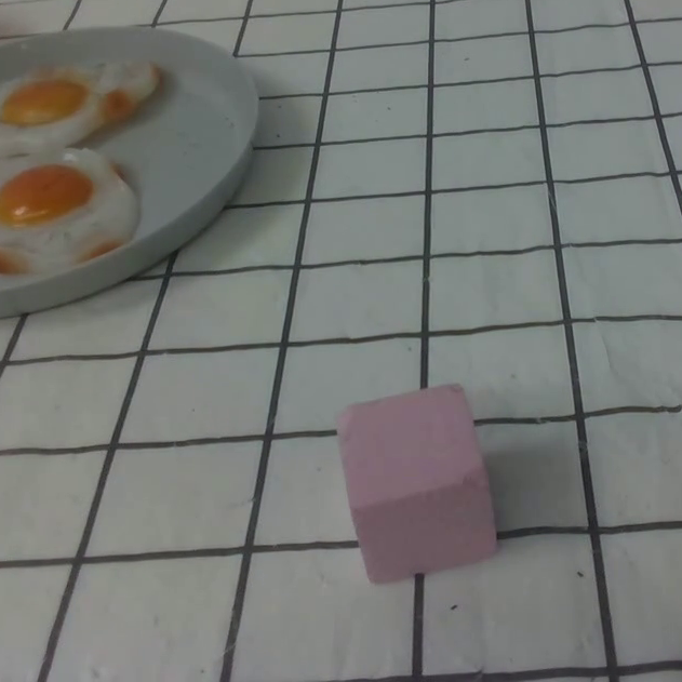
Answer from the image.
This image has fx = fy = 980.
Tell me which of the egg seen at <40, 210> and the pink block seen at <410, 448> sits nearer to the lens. the pink block
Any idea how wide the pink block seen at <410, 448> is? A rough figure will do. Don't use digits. thirty-four millimetres
